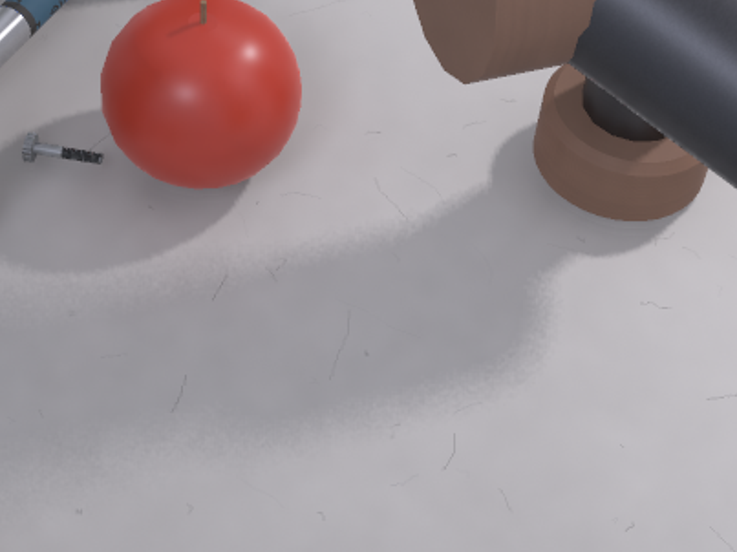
(1) Is distance camera to the bolt at <53, 150> smaller than 1000 millimetres? (Y/N)
Solution: Y
(2) What depth would a depth sensor at the camera report for the spot at pixel <406, 317>?
Solution: ~666 millimetres
(3) Compute the depth of the spot at pixel <450, 90> in camera coordinates.
Solution: ~751 millimetres
(4) what depth is the battery at <21, 17> at
Solution: ~733 millimetres
(5) What is the distance between the camera and the spot at pixel <725, 350>?
Solution: ~668 millimetres
(6) Is distance camera to the spot at pixel <83, 428> smaller than 360 millimetres? (Y/N)
Solution: N
(7) Estimate how far from the lens the spot at pixel <178, 156> is.
Solution: ~658 millimetres
(8) Need depth of the spot at pixel <474, 161> from the camera.
Solution: ~724 millimetres
